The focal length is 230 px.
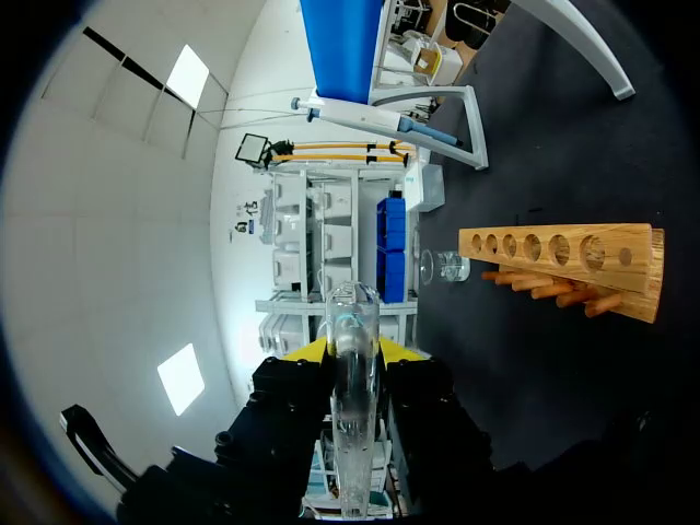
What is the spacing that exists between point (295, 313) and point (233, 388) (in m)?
1.93

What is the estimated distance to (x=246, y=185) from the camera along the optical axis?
7.575 ft

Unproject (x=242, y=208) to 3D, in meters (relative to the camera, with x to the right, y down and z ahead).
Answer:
(-1.254, -0.524, 2.327)

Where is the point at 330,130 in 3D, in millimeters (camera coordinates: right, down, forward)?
(-262, -1370, 2272)

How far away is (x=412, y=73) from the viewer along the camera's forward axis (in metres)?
1.92

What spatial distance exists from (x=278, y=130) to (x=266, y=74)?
1027 millimetres

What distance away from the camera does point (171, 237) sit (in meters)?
1.66

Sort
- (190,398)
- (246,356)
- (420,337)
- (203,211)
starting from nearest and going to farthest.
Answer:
(420,337), (190,398), (203,211), (246,356)

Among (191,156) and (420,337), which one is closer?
(420,337)

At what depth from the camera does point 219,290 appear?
2.39m

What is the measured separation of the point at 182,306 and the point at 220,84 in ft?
8.89

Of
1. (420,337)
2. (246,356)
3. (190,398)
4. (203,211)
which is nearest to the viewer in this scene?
(420,337)

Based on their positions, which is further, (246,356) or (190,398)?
(246,356)

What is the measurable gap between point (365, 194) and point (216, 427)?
3.40m

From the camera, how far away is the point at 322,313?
1.87 meters

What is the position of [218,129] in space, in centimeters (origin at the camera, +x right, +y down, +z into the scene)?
(-170.6, -157.1, 220.1)

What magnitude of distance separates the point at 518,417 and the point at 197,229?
2747mm

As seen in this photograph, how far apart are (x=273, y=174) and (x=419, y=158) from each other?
5.141 ft

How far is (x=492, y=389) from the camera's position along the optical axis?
277mm

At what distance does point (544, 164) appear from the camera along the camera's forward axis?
0.610 ft

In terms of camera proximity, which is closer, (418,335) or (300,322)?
(418,335)

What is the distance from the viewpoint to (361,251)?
2387mm

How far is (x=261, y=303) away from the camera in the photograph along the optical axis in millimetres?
1860
